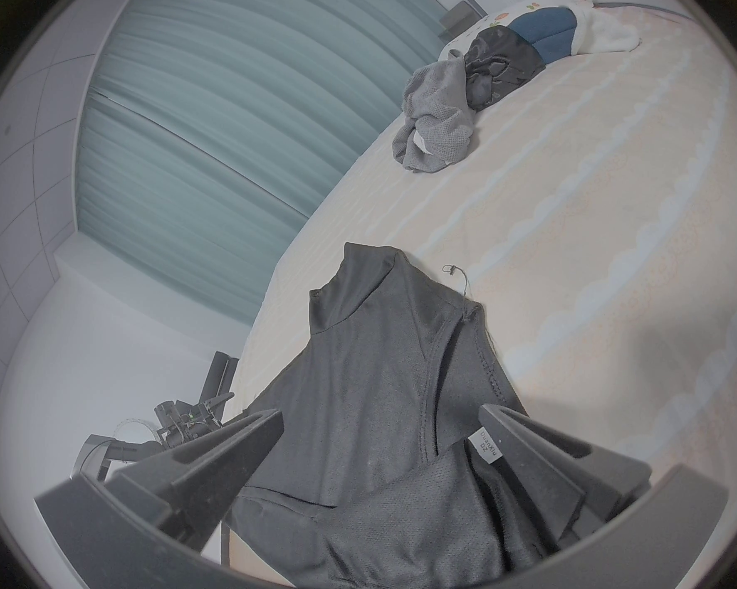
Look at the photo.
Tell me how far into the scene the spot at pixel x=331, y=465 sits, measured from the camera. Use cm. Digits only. 17.0
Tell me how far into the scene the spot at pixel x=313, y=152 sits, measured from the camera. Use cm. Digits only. 121.9
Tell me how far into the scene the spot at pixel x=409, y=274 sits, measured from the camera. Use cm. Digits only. 19.9
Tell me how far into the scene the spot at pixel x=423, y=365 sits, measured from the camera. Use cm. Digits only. 15.4
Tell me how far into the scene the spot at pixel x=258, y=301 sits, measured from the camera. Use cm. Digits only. 215.7
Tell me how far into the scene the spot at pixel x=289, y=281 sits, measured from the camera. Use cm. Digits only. 75.7
